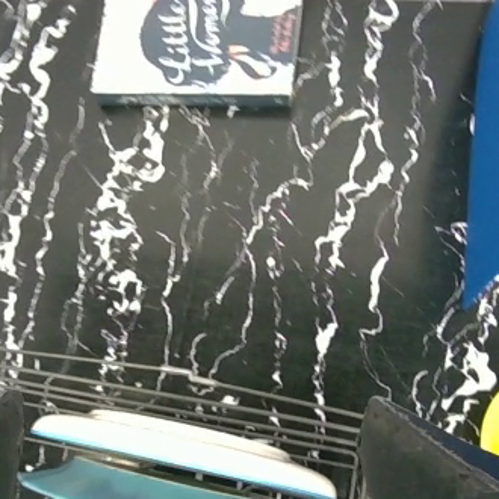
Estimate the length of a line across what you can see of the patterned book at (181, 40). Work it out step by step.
Real size ≈ 20.0 cm
Edge pixels: (99, 40), (298, 40)
Apparent size = 298 - 99 = 199 px
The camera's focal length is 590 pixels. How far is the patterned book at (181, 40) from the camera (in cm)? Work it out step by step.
Distance = focal length · real size / apparent size = 590 · 20.0 / 199 = 59.3 cm
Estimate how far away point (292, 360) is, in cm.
51.2
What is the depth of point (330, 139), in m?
0.551
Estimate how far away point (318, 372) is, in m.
0.505
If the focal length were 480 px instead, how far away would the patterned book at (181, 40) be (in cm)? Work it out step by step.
Distance = focal length · real size / apparent size = 480 · 20.0 / 199 = 48.2 cm
